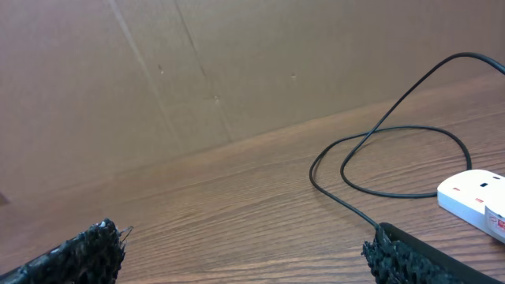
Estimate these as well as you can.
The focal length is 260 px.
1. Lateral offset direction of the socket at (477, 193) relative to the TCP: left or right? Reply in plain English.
To reach the socket at (477, 193), the hand has to go right.
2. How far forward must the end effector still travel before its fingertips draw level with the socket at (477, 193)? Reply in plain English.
Along where the gripper points, the separation between its tips and the socket at (477, 193) is 14 cm.
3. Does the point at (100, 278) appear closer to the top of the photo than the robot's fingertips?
No.
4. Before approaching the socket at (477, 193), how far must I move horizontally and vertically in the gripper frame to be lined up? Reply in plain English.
In the gripper frame, pointing the fingers straight at the socket at (477, 193) calls for a shift of 23 cm right and 9 cm down.
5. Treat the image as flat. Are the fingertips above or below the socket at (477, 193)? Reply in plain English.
In the image, the fingertips are below the socket at (477, 193).
